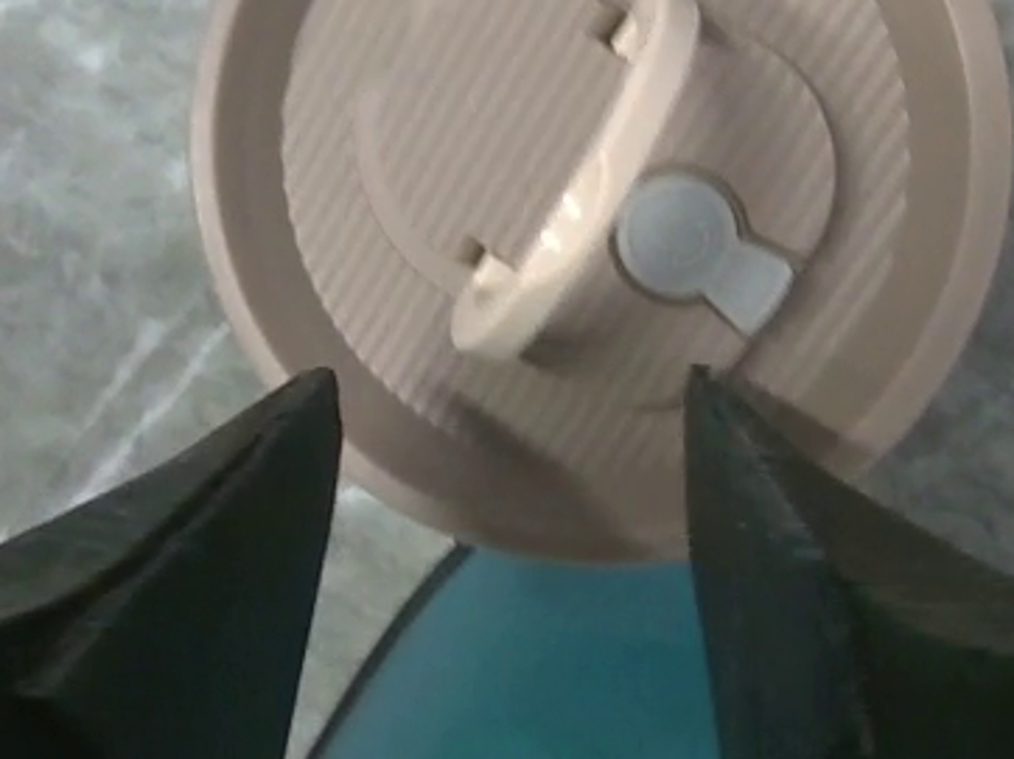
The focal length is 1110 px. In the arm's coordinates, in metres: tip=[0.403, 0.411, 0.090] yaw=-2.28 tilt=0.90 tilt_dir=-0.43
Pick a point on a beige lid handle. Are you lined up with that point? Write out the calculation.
Beige lid handle: pixel (508, 303)
Going straight down, the gripper lands at: (536, 389)
Offset right in the image ≈ 0.002 m
Offset up in the image ≈ 0.013 m
Image right, in the arm's axes = (cos(yaw), sin(yaw)) = (cos(-2.28), sin(-2.28)) = (-0.651, -0.759)
Image up, in the arm's axes = (-sin(yaw), cos(yaw)) = (0.759, -0.651)
Move = offset right × image right + offset up × image up = 0.002 × (-0.651, -0.759) + 0.013 × (0.759, -0.651) = (0.009, -0.010) m
Target = tip + move = (0.403, 0.411) + (0.009, -0.010) = (0.412, 0.401) m
Distance to move = √(0.009² + (-0.010)²) = 0.013 m
Lined up (within 0.02 m)? 0.013 < 0.02, so yes
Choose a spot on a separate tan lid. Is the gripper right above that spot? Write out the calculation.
Separate tan lid: pixel (609, 88)
Going straight down, the gripper lands at: (536, 389)
Offset right in the image ≈ 0.012 m
Offset up in the image ≈ 0.042 m
Image right, in the arm's axes = (cos(yaw), sin(yaw)) = (cos(-2.28), sin(-2.28)) = (-0.651, -0.759)
Image up, in the arm's axes = (-sin(yaw), cos(yaw)) = (0.759, -0.651)
Move = offset right × image right + offset up × image up = 0.012 × (-0.651, -0.759) + 0.042 × (0.759, -0.651) = (0.024, -0.036) m
Target = tip + move = (0.403, 0.411) + (0.024, -0.036) = (0.427, 0.375) m
Distance to move = √(0.024² + (-0.036)²) = 0.043 m
Lined up (within 0.02 m)? 0.043 ≥ 0.02, so no
